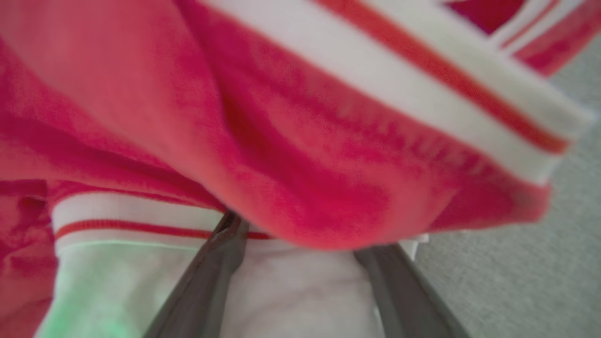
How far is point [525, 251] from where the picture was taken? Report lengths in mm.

87 millimeters

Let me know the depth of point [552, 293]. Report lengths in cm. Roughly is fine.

8 centimeters

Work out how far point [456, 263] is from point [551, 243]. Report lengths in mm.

41 millimeters

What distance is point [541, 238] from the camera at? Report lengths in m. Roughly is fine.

0.09 meters

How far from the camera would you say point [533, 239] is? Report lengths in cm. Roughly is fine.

9 centimeters

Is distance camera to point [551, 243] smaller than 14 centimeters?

yes

